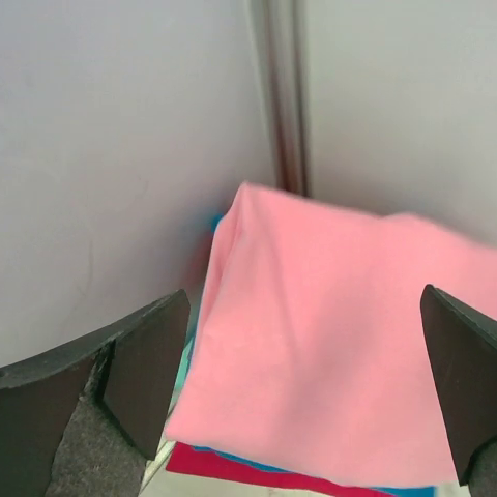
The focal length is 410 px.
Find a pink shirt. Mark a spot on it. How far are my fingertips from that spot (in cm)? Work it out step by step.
Where the fingertips would meet: pixel (303, 301), depth: about 14.9 cm
Pink shirt: pixel (333, 352), depth: about 29.9 cm
Ahead = object depth - fingertip depth = 29.9 - 14.9 = 15.0 cm
Right of the fingertips: about 2.1 cm
Down from the fingertips: about 5.7 cm
Total distance = sqrt(ahead^2 + right^2 + down^2) = sqrt(15.0^2 + 2.1^2 + 5.7^2) = 16.2 cm
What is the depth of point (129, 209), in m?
0.27
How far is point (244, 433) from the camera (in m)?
0.28
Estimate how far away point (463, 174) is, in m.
0.32
